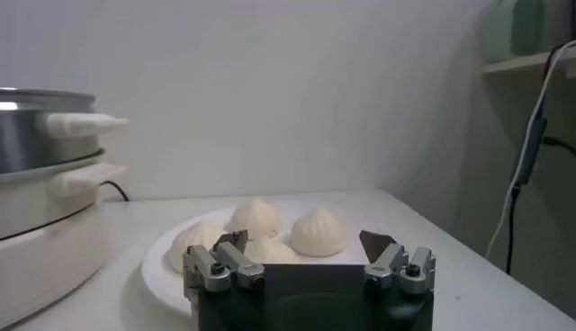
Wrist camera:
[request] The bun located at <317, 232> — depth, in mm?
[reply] 378
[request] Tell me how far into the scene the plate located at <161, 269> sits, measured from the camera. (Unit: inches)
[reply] 13.2
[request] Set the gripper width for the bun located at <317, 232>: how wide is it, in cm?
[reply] 7.2
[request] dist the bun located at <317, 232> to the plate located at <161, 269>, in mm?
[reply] 189
